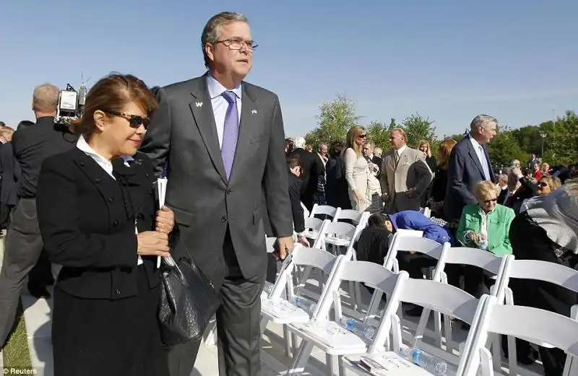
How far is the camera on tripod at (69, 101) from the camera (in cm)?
321.5
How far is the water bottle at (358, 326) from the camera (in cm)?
332.2
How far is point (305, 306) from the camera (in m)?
3.840
